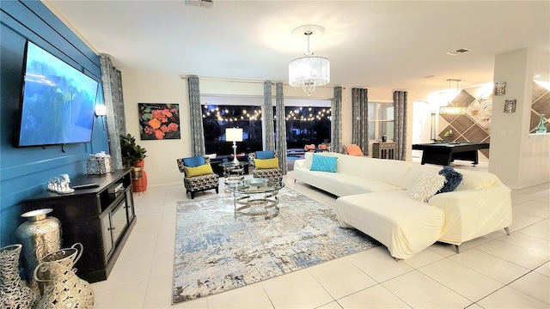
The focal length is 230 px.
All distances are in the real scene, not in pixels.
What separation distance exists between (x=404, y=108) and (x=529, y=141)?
4.40 m

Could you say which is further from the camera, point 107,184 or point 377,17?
point 377,17

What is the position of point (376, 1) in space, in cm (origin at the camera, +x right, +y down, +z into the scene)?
(115, -173, 261)

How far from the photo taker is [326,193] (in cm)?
481

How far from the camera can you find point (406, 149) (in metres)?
9.07

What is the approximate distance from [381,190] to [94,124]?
15.3 ft

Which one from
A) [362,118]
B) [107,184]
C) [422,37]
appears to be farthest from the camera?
[362,118]

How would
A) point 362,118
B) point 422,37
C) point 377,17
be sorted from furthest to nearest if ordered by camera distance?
1. point 362,118
2. point 422,37
3. point 377,17

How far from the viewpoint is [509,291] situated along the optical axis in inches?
72.3

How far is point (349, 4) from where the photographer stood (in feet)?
8.73

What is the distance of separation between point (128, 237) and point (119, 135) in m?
2.75

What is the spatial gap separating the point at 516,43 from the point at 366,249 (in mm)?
4693

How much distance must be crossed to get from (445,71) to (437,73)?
207 mm

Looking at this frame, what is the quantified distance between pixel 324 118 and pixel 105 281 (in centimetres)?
1051

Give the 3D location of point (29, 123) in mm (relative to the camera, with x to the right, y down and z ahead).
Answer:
(-2085, -267, 1962)

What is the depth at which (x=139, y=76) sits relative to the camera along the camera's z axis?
552cm

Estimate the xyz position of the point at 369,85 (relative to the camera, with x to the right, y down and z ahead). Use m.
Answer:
(3.18, -2.34, 7.80)

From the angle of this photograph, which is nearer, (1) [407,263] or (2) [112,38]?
(1) [407,263]

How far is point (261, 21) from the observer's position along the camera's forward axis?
3.01 metres

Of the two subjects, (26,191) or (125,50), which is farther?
(125,50)

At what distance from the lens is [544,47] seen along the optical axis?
430cm

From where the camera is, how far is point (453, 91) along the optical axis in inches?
354

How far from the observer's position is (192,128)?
5965mm
